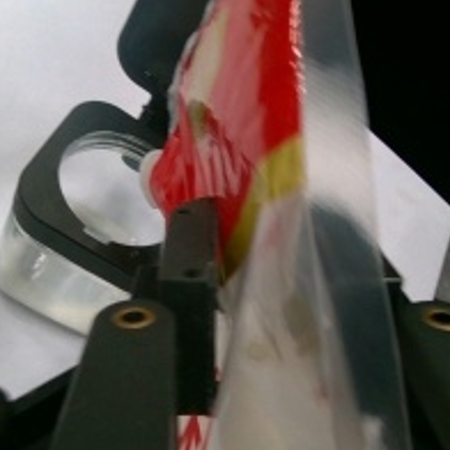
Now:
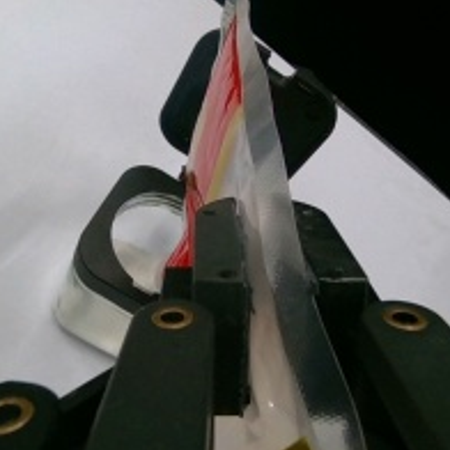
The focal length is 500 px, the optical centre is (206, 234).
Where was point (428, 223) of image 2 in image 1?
[396, 195]
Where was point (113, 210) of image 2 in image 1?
[61, 148]
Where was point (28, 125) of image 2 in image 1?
out of view
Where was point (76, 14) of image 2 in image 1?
out of view
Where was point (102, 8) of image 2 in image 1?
out of view
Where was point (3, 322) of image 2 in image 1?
out of view
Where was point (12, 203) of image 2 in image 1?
out of view
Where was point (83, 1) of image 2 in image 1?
out of view
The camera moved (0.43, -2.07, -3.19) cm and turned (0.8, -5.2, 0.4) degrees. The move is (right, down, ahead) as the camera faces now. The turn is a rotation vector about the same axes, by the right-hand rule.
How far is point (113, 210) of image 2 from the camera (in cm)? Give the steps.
In image 1: (61, 148)
Lens distortion: small
Without the rotation = (61, 148) rotated by (-0.8, 5.2, -0.4) degrees = (109, 158)
Shift in y = 158 - 210 = -52 px
Pixels from centre = 158 - 234 = -76 px
Depth = (focal length * move down - pixels from centre * move ahead) / shift = (500 * (-2.07) - (-76) * (-3.19)) / (-52) = (-1035 - 242.44) / (-52) = -1277.44 / (-52) = 24.6 cm
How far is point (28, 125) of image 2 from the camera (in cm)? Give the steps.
In image 1: out of view, so can't triangulate
Depth by eye ~ 34.0 cm
